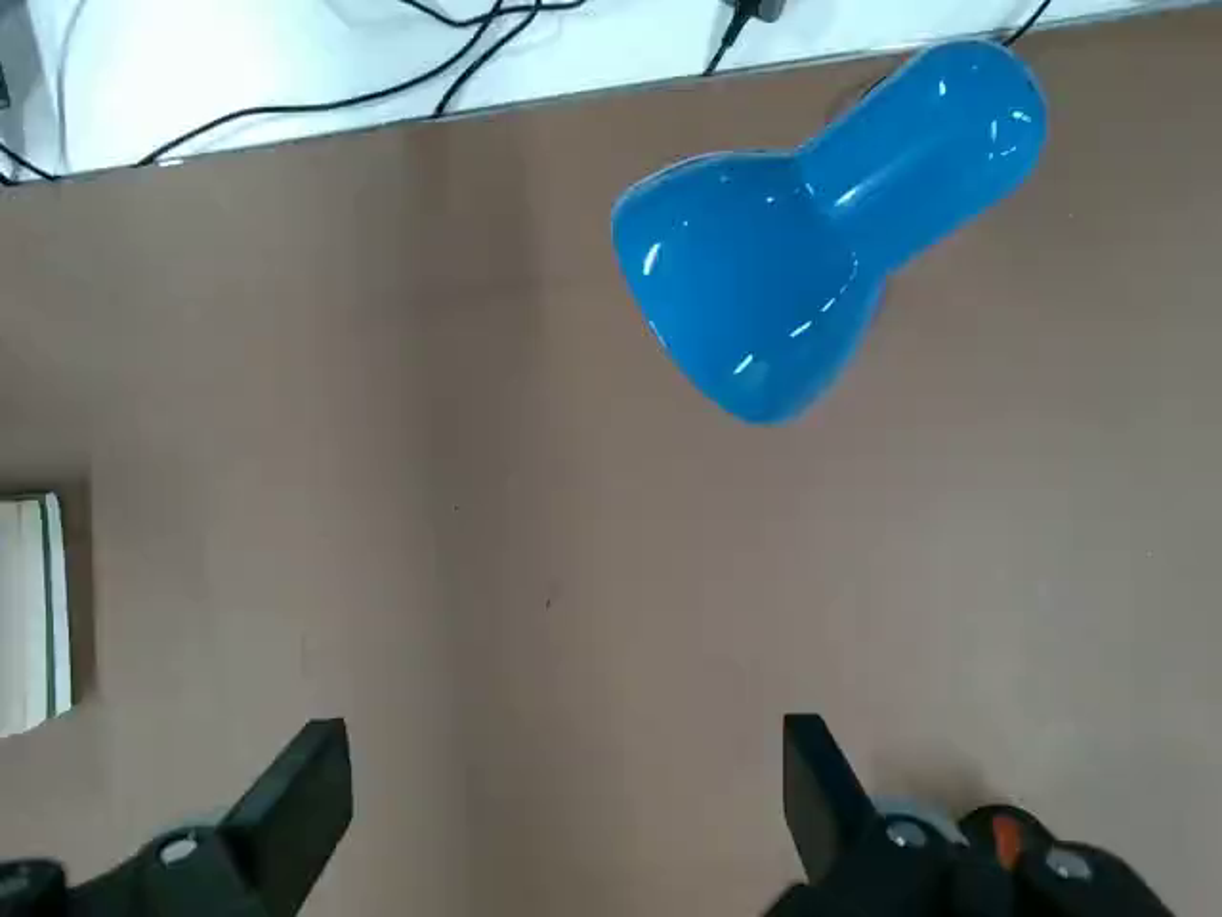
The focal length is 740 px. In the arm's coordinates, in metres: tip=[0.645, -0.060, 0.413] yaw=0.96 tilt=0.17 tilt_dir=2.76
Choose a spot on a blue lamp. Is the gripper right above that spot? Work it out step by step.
Blue lamp: at (757, 256)
Where the gripper would land: (625, 559)
Gap right in the picture ≈ 0.052 m
Gap up in the picture ≈ 0.126 m
Picture right, in the arm's axes = (cos(yaw), sin(yaw)) = (cos(0.96), sin(0.96)) = (0.574, 0.819)
Picture up, in the arm's axes = (-sin(yaw), cos(yaw)) = (-0.819, 0.574)
Move = gap right × picture right + gap up × picture up = 0.052 × (0.574, 0.819) + 0.126 × (-0.819, 0.574) = (-0.073, 0.115) m
Target = tip + move = (0.645, -0.060) + (-0.073, 0.115) = (0.572, 0.055) m
Length of the move = √((-0.073)² + 0.115²) = 0.136 m
Lined up (within 0.02 m)? 0.136 ≥ 0.02, so no
